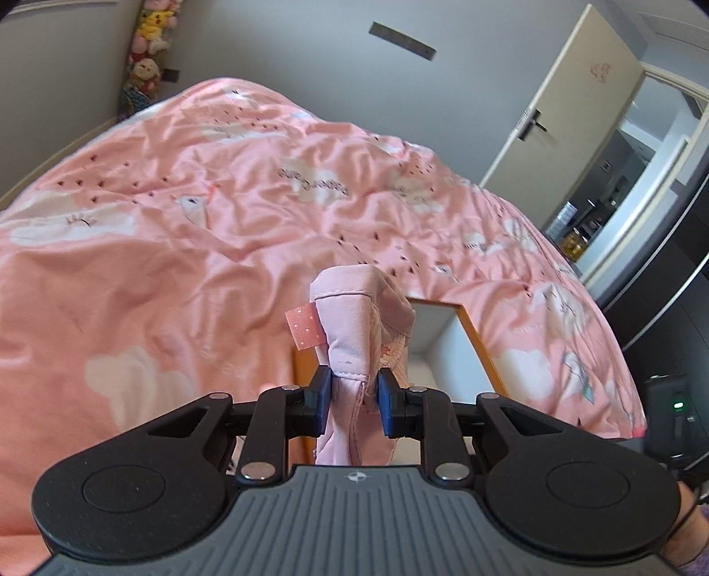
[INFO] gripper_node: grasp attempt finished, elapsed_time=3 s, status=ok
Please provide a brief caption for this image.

Gripper holding pink fabric above a bed

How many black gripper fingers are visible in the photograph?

Two gripper fingers

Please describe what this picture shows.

A black gripper holds a pink fabric item in front of an open box on patterned pink bedding, with an open pale door in the background.

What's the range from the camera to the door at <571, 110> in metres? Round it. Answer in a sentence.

The door at <571, 110> is at a depth of 1.7 m.

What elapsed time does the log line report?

The log line reports an elapsed time of 3 s.

